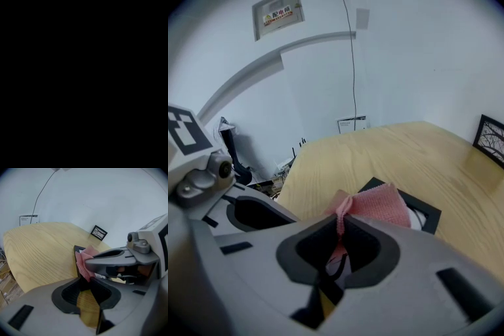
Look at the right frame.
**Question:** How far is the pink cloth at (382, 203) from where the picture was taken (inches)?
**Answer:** 4.3 in

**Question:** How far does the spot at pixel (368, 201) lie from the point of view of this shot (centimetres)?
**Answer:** 11.6 cm

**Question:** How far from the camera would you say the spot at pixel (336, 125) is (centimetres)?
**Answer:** 93.3 cm

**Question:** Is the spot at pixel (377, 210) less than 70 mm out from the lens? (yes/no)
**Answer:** no

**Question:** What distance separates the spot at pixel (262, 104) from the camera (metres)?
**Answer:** 0.797 m

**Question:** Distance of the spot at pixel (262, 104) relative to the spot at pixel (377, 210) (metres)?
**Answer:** 1.295 m

